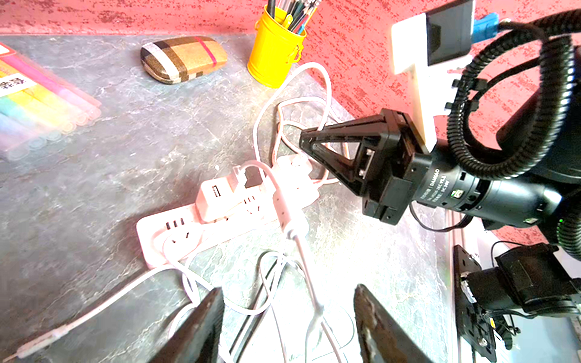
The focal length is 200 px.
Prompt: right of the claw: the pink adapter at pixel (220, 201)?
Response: No.

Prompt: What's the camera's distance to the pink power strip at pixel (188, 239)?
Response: Approx. 0.200 m.

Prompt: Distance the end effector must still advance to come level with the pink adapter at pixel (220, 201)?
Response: Approx. 0.096 m.

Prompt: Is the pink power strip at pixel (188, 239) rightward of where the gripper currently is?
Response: No.

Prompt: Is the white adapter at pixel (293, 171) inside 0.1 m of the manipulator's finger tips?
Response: No.

